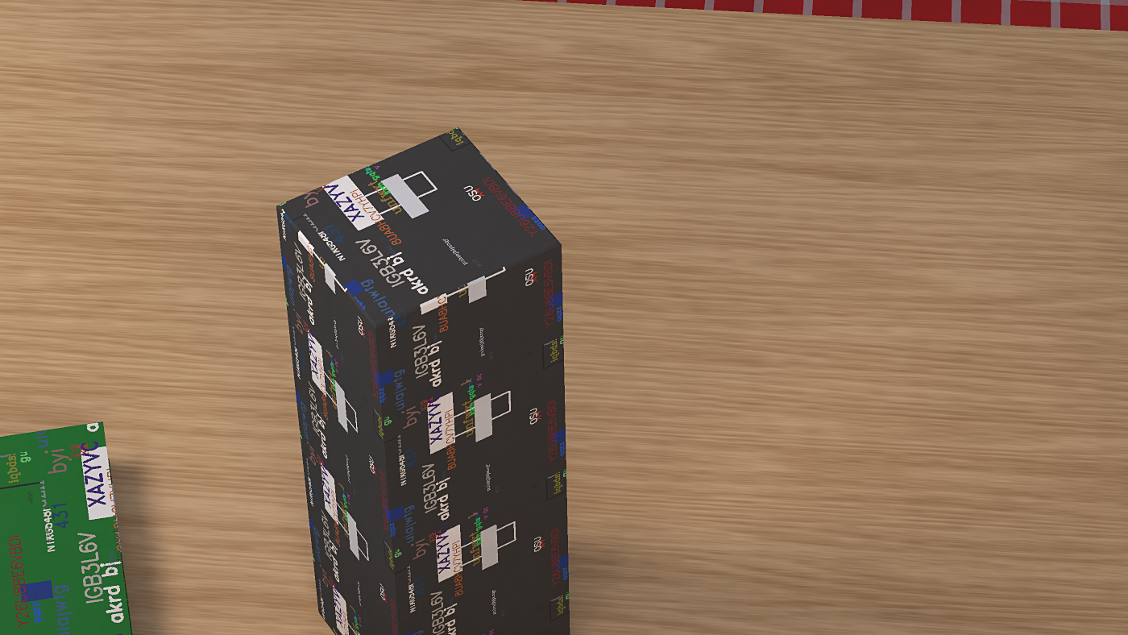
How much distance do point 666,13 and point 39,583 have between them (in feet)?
1.417

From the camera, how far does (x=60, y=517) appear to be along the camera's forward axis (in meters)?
1.365

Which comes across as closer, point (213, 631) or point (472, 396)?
point (472, 396)

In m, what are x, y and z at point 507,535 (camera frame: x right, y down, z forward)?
(-0.021, 0.080, 1.274)

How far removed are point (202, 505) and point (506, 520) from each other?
0.181 metres

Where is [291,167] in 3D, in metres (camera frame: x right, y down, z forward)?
(-0.120, -0.066, 1.534)

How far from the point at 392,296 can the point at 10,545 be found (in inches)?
10.38

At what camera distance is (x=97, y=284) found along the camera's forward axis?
1.486 m

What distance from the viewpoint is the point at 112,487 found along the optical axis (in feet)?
4.612

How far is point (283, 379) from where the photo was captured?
1446mm

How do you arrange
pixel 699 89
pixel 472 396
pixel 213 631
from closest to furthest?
pixel 472 396, pixel 213 631, pixel 699 89

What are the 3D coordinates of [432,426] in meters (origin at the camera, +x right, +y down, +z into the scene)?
(-0.046, 0.038, 1.209)

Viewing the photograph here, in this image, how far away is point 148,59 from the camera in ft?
5.196

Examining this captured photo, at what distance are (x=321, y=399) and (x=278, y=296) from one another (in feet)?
0.794

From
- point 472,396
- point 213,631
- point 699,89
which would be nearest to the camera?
point 472,396

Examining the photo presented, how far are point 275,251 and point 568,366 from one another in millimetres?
143

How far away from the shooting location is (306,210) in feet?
3.924

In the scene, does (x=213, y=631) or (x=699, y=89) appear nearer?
(x=213, y=631)

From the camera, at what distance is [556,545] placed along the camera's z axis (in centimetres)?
129.6

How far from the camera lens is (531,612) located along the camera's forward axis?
4.313 feet

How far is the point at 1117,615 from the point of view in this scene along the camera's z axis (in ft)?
4.444

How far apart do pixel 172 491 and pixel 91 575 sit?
72 millimetres
